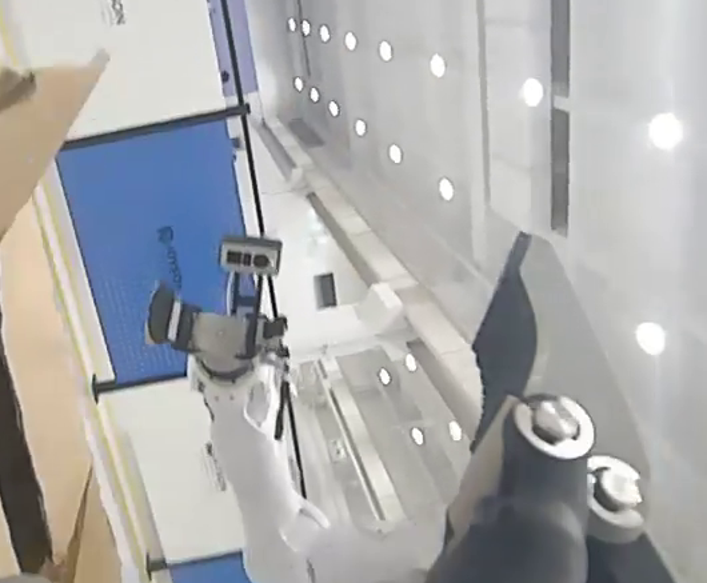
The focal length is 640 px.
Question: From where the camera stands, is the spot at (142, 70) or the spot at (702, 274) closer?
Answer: the spot at (142, 70)

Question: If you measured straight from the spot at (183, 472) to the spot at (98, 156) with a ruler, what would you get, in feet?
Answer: 6.6 feet

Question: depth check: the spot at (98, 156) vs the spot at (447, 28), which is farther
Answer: the spot at (447, 28)

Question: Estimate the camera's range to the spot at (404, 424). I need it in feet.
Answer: 24.7 feet

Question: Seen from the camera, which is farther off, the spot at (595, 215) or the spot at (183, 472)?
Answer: the spot at (595, 215)

